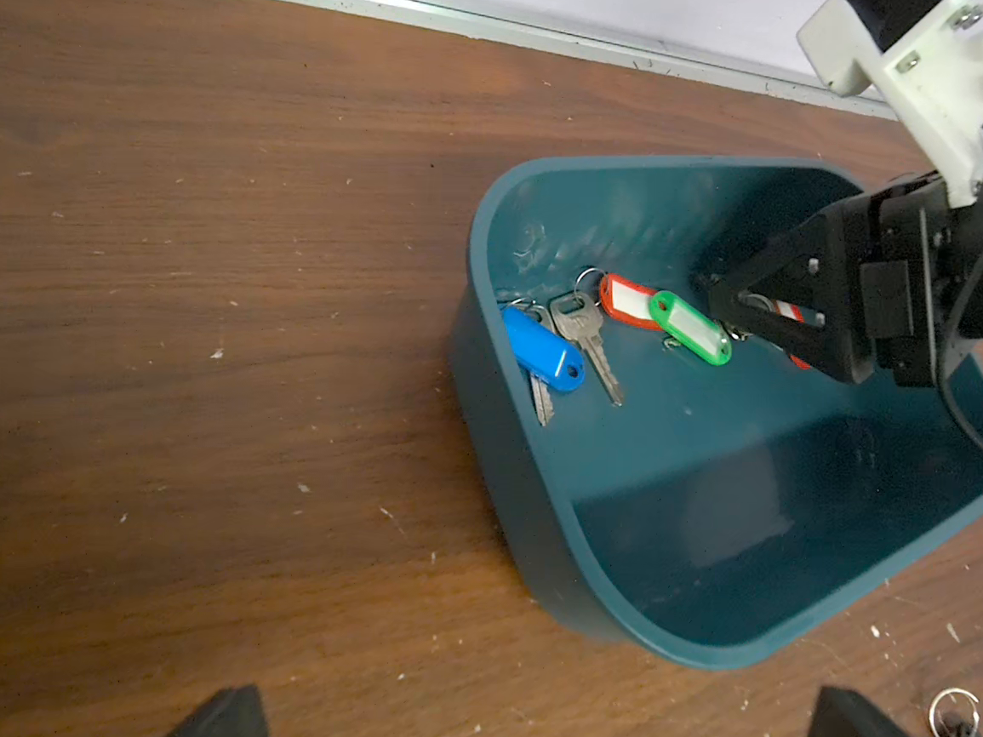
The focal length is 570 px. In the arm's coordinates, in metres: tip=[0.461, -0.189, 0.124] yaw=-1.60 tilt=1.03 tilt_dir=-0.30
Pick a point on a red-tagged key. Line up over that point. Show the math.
Red-tagged key: at (623, 295)
Where the gripper would land: (388, 705)
Offset right in the image ≈ 0.091 m
Offset up in the image ≈ 0.161 m
Image right, in the arm's axes = (cos(yaw), sin(yaw)) = (cos(-1.60), sin(-1.60)) = (-0.029, -1.000)
Image up, in the arm's axes = (-sin(yaw), cos(yaw)) = (1.000, -0.029)
Move = offset right × image right + offset up × image up = 0.091 × (-0.029, -1.000) + 0.161 × (1.000, -0.029) = (0.158, -0.096) m
Target = tip + move = (0.461, -0.189) + (0.158, -0.096) = (0.619, -0.285) m
Length of the move = √(0.158² + (-0.096)²) = 0.185 m
Lined up before moving (within 0.02 m)? 0.185 ≥ 0.02, so no
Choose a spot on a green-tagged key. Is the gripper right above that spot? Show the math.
Green-tagged key: at (674, 317)
Where the gripper would land: (388, 705)
Offset right in the image ≈ 0.119 m
Offset up in the image ≈ 0.155 m
Image right, in the arm's axes = (cos(yaw), sin(yaw)) = (cos(-1.60), sin(-1.60)) = (-0.029, -1.000)
Image up, in the arm's axes = (-sin(yaw), cos(yaw)) = (1.000, -0.029)
Move = offset right × image right + offset up × image up = 0.119 × (-0.029, -1.000) + 0.155 × (1.000, -0.029) = (0.152, -0.123) m
Target = tip + move = (0.461, -0.189) + (0.152, -0.123) = (0.613, -0.312) m
Length of the move = √(0.152² + (-0.123)²) = 0.196 m
Lined up (within 0.02 m)? 0.196 ≥ 0.02, so no
